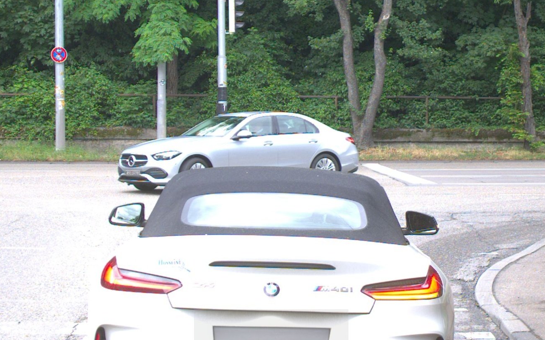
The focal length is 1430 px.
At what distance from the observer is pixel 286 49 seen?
4101 cm

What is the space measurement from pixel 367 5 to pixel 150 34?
5.98 meters

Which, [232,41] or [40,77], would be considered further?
[40,77]

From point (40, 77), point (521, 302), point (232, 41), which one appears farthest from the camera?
point (40, 77)

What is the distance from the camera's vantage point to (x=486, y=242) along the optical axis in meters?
17.1

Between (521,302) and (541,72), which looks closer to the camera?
(521,302)

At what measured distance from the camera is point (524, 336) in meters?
10.4

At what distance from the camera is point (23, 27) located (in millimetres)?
40914

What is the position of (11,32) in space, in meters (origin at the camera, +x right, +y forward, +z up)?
(-7.66, 42.02, 4.03)

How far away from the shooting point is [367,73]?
3889cm

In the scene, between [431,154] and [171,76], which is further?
[171,76]

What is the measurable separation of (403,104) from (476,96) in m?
2.06

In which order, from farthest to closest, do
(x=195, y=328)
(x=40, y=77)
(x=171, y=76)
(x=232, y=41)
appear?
(x=171, y=76) > (x=40, y=77) > (x=232, y=41) > (x=195, y=328)

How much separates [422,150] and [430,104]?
1919 millimetres

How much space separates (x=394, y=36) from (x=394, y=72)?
3.11 feet

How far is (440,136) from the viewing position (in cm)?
3917

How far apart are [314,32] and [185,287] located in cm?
3682

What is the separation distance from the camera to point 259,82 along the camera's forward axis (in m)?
39.5

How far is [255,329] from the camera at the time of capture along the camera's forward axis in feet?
21.2

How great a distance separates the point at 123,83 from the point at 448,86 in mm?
9048

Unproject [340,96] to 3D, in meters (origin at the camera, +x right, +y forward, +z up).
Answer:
(1.88, 39.61, 2.03)

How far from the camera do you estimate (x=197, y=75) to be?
4083cm

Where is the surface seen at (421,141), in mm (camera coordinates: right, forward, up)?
(4115, 39184, 778)
